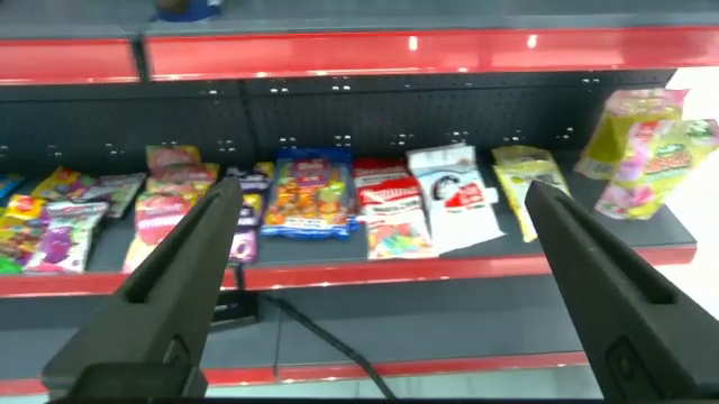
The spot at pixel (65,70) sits 0.367 metres from the camera.
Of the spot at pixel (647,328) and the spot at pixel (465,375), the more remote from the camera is the spot at pixel (465,375).
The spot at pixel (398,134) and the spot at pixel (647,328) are 0.769 metres apart.
